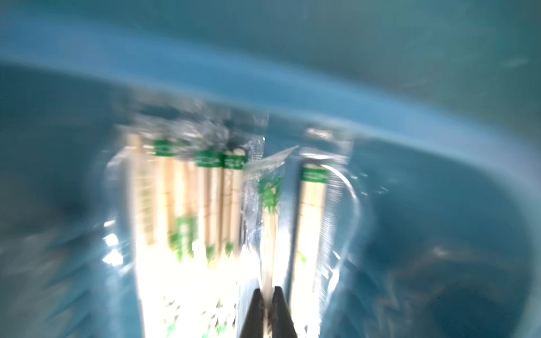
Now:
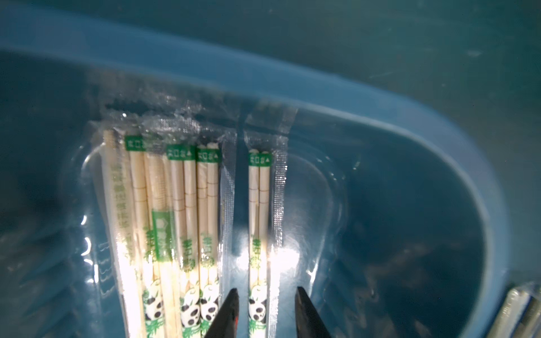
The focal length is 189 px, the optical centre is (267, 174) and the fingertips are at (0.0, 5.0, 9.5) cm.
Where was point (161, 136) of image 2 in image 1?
[188, 142]
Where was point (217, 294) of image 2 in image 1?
[236, 299]
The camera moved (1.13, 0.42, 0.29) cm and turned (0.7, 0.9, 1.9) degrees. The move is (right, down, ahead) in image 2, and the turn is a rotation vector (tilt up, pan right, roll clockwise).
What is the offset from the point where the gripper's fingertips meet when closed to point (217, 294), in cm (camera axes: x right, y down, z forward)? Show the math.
Same point in image 1: (236, 299)
Lens distortion: small
Corrected for the turn = (236, 299) rotated by (-0.7, -0.9, -1.9) degrees = (237, 304)
Parallax in x = 237 - 217 = 20 px
Pixels from centre = 237 - 267 = -30 px
Depth = (focal length * move right - pixels from centre * move ahead) / parallax = (189 * 1.13 - (-30) * 0.29) / 20 = (213.57 - (-8.7)) / 20 = 222.27 / 20 = 11.1 cm
Right of the camera ≈ -3.0 cm
Down from the camera ≈ 6.5 cm
From the fingertips = (right, down, depth) - fingertips = (-3.0, 6.5, 11.1) - (0.0, 5.0, 9.5) = (-3.0, 1.5, 1.6) cm
Would the fingertips close on that exact spot? no
